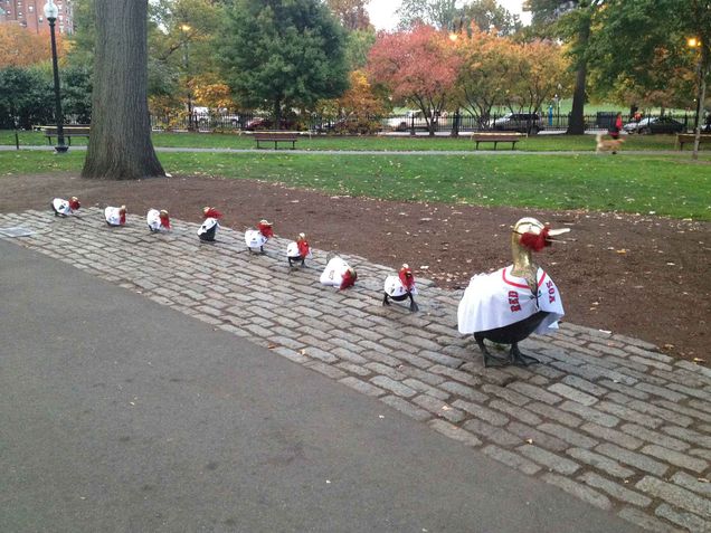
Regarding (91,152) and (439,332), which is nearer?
(439,332)

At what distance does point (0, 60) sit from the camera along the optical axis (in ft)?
177

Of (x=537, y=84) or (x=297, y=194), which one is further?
(x=537, y=84)

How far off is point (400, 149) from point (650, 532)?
23455mm

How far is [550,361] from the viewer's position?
5.09m

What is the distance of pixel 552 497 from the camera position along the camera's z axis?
3.37 metres

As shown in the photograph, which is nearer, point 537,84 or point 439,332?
point 439,332

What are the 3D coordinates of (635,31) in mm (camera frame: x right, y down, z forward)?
(11397, -9554, 26641)

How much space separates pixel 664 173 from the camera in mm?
16922

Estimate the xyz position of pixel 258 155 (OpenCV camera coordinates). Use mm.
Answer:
(-3176, -3635, 21500)

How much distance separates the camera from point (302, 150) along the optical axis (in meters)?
25.0

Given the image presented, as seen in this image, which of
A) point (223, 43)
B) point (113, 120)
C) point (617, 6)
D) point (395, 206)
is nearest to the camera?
point (395, 206)

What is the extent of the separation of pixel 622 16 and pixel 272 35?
55.3ft

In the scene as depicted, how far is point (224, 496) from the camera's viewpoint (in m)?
3.32

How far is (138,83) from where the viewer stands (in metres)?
14.3

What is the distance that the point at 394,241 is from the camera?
8.93 m

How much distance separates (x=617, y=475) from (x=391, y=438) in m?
1.27

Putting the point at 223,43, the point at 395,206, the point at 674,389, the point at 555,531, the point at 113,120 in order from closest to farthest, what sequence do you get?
the point at 555,531
the point at 674,389
the point at 395,206
the point at 113,120
the point at 223,43

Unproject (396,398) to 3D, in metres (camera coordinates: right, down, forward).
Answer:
(0.28, 0.90, 4.46)

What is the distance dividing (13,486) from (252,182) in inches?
449

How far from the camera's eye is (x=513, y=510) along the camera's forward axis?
326cm

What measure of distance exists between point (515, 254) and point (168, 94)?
117 ft

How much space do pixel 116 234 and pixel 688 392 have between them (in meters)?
7.69
